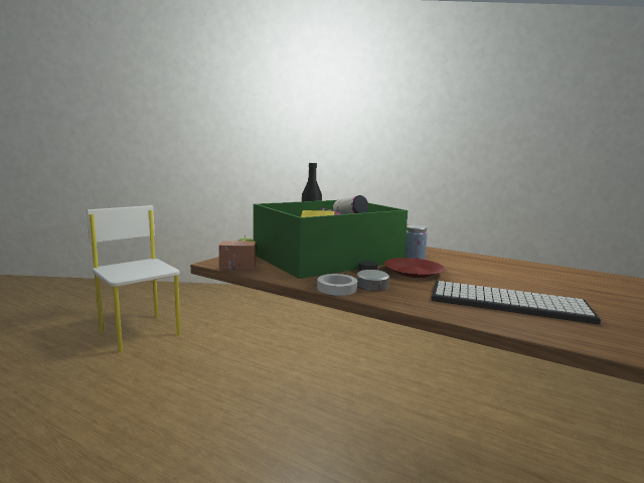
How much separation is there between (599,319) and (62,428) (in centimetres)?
216.4

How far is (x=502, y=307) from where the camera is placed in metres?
0.95

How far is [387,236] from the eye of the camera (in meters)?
1.30

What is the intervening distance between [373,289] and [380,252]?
0.849 feet

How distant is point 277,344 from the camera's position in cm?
277.8

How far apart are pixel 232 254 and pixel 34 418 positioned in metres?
1.56

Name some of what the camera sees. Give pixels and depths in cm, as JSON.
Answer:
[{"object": "can", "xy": [372, 280], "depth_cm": 105.4}, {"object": "plate", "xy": [414, 267], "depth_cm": 128.5}]

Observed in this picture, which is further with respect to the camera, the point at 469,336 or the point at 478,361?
the point at 478,361

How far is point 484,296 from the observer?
101.1 centimetres

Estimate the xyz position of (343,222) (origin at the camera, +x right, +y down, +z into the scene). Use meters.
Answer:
(0.062, -0.054, 1.192)

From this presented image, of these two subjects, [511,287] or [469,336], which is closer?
[469,336]

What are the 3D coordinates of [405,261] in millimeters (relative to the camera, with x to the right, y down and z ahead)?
(262, 62, 1308)

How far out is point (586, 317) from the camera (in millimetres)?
901

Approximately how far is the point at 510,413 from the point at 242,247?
173.9 centimetres

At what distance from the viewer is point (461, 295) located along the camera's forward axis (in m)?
1.00

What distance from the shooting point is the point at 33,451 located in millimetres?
1761

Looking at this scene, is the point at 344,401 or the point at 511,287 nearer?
the point at 511,287

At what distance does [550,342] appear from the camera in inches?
31.59
